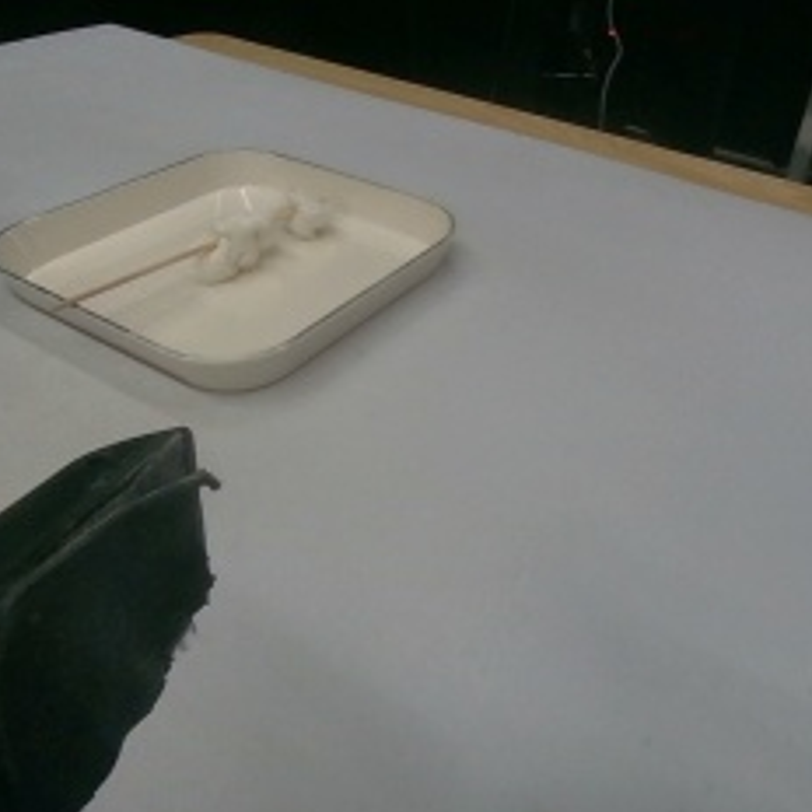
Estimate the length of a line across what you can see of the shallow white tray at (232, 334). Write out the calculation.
Actual size ≈ 15.5 cm
Edge pixels: (77, 327), (418, 200)
Apparent size = √((418 - 77)² + (327 - 200)²) = 364 px
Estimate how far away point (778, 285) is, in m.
0.346
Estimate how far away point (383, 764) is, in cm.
16.7
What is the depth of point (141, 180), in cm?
35.3
